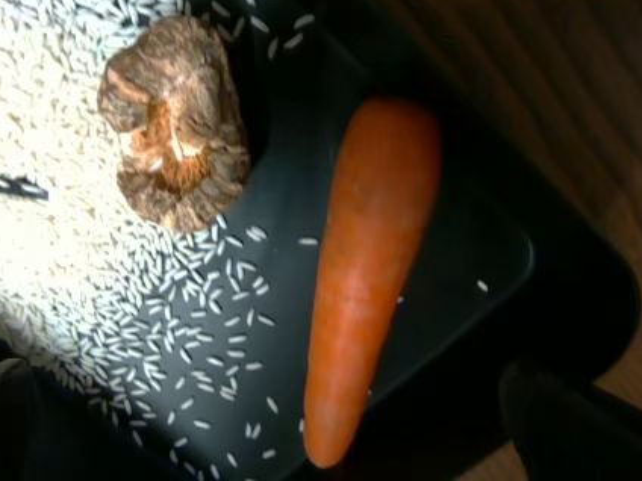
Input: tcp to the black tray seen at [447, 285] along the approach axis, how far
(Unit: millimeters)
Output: 77 millimeters
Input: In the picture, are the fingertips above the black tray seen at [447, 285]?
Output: no
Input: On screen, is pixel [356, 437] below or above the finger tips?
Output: below
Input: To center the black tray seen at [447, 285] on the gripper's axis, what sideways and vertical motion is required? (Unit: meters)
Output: 0.065 meters to the right / 0.031 meters down
